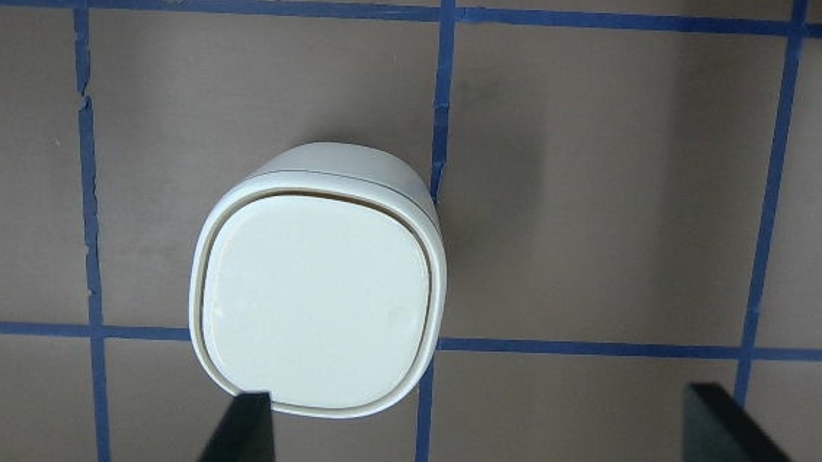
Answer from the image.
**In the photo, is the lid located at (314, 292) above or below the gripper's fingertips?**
In the photo, the lid located at (314, 292) is above the gripper's fingertips.

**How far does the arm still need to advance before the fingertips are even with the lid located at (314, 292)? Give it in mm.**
182 millimetres forward.

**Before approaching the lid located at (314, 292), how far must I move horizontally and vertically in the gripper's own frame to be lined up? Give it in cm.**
Move the gripper 7 centimetres to the left and 3 centimetres down.

